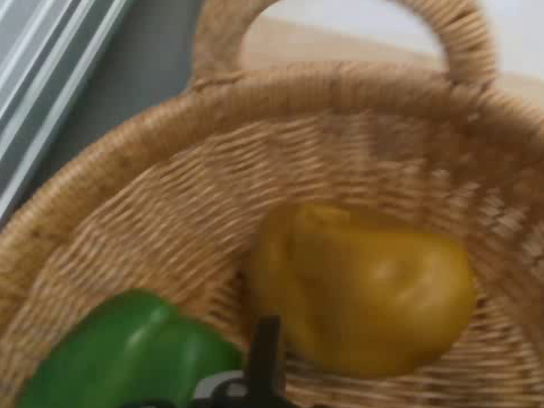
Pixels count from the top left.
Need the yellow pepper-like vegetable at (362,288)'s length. It's 8.9cm long.
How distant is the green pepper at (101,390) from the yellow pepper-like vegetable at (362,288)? Approximately 9.0cm.
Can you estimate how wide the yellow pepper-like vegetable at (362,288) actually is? I'd estimate 6.1cm.
